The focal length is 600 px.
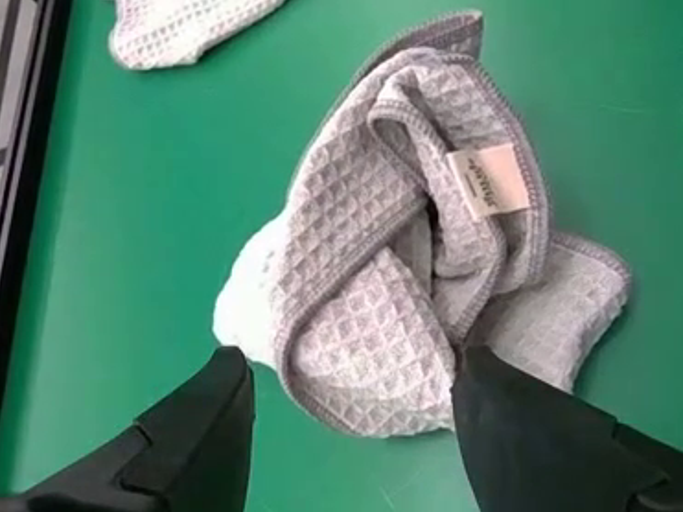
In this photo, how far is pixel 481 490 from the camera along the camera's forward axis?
3.69 inches

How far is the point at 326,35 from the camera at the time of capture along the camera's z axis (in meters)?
0.360

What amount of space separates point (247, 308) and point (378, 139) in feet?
0.311

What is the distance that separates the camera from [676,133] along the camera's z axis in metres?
0.260

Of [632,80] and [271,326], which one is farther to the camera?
[632,80]

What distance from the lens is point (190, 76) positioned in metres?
0.396

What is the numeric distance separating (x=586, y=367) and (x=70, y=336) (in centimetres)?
28.6

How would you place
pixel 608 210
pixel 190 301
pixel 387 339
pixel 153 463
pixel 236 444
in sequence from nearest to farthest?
pixel 153 463 → pixel 236 444 → pixel 387 339 → pixel 608 210 → pixel 190 301

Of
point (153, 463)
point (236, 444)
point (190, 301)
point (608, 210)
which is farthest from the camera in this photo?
point (190, 301)

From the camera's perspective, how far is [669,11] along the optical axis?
0.281m

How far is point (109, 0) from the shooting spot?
46.5cm

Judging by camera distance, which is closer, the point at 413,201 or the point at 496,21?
the point at 413,201

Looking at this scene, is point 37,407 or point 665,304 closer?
point 665,304

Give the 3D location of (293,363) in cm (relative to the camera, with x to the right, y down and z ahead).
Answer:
(-1.7, 3.8, 20.6)

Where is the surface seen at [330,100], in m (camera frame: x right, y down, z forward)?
(-0.007, -0.088, 0.341)

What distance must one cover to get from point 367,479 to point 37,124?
0.353m

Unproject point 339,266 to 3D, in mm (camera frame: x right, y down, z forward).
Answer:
(-1, 3, 201)

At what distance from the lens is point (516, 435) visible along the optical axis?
0.081 meters

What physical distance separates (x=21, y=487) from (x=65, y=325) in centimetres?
9.7

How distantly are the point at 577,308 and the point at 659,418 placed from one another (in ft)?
0.170

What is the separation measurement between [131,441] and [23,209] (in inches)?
15.49

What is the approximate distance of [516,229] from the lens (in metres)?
0.220

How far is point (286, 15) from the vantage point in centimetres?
37.9
